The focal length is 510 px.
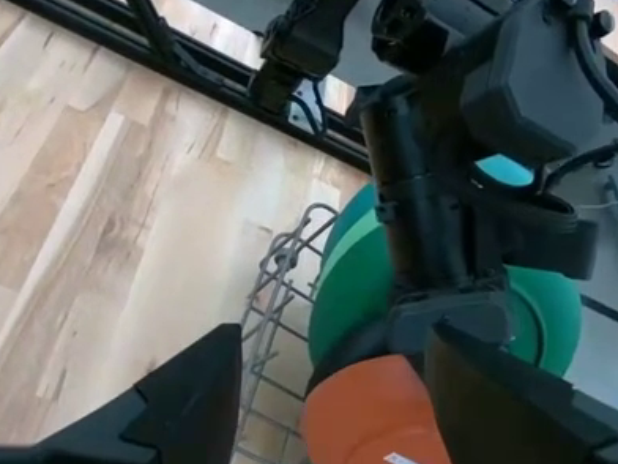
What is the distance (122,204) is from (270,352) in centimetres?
21.8

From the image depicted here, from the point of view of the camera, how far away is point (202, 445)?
7.1 cm

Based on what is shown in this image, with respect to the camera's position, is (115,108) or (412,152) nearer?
(412,152)

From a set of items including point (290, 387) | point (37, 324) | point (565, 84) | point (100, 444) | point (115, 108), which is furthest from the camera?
point (115, 108)

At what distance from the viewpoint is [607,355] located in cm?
236.2

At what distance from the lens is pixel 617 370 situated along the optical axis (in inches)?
91.98

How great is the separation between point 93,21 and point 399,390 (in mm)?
571

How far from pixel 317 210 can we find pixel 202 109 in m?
0.198

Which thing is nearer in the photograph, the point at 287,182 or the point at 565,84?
the point at 565,84

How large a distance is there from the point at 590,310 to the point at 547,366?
92.30 inches

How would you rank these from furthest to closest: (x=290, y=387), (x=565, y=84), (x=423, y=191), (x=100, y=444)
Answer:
(x=290, y=387)
(x=423, y=191)
(x=565, y=84)
(x=100, y=444)

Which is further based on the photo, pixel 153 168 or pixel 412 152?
pixel 153 168

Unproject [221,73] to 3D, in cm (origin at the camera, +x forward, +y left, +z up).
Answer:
(70.2, 12.2, 21.8)

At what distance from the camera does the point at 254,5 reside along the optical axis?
2.440 meters

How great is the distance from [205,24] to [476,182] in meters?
0.598

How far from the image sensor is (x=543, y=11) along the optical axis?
0.747 feet

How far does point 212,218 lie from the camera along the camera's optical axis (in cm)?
57.3

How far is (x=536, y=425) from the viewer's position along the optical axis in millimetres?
66

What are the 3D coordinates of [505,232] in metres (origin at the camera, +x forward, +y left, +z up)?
(0.287, -0.108, -0.001)

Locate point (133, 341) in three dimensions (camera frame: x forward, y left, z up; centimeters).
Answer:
(45.4, 16.1, -10.0)

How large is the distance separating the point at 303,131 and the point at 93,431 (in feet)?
2.220

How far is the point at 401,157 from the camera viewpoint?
0.289 metres

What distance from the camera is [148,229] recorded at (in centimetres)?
52.4
